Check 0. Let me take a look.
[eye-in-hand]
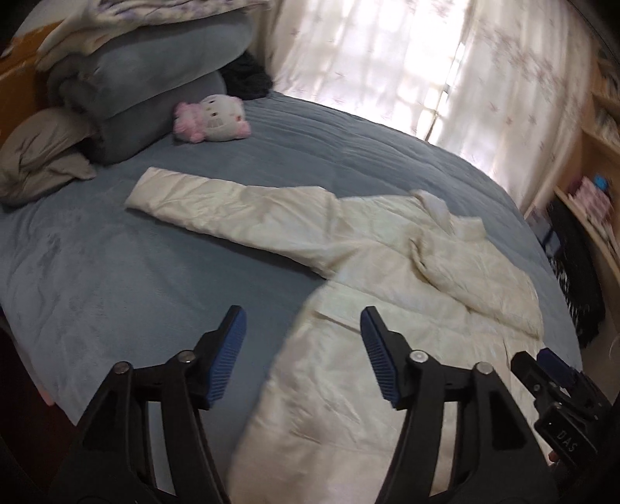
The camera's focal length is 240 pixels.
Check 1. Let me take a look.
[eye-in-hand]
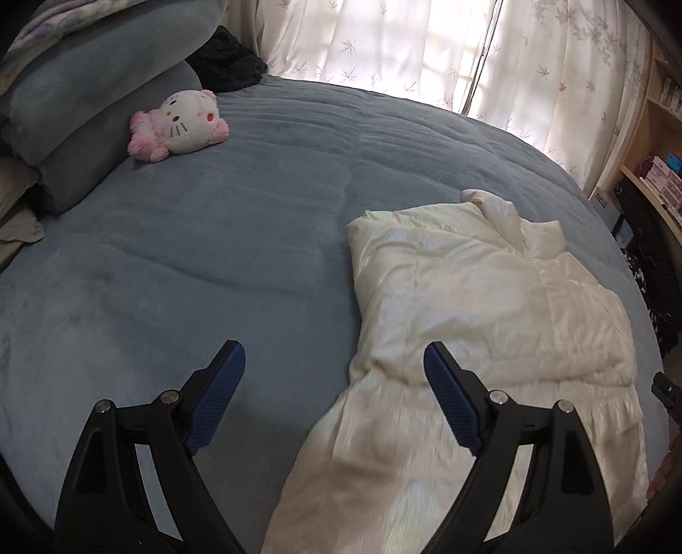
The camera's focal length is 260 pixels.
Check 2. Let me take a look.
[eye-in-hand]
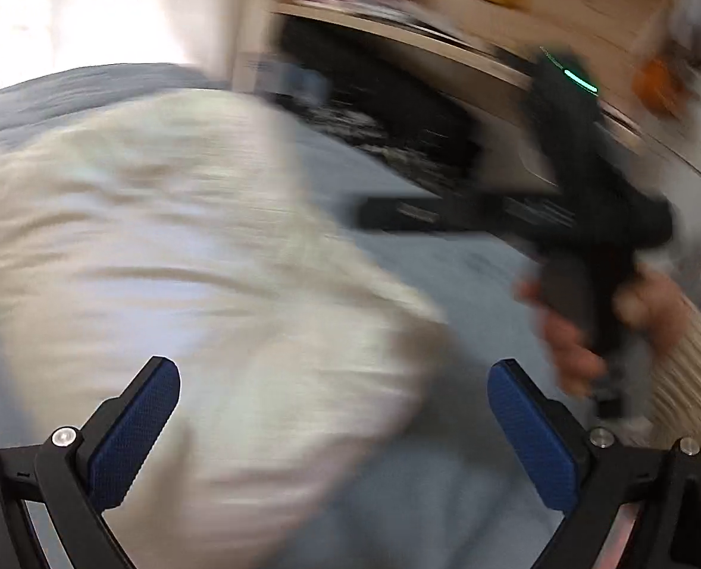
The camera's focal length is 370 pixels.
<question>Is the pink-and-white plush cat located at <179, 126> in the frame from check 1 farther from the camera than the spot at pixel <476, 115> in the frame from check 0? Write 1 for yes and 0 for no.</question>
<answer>0</answer>
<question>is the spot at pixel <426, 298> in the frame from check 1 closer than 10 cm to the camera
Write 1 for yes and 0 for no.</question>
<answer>0</answer>
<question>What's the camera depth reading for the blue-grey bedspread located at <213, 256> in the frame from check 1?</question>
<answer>approximately 31.4 cm</answer>
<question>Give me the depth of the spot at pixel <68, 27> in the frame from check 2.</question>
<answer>approximately 83.2 cm</answer>
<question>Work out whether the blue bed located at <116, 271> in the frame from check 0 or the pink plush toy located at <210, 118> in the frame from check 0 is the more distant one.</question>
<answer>the pink plush toy</answer>
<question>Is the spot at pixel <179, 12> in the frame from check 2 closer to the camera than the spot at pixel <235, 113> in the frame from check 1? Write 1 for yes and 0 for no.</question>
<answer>0</answer>
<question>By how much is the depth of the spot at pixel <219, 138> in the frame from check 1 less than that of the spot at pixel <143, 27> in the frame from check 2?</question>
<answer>52.2 cm</answer>
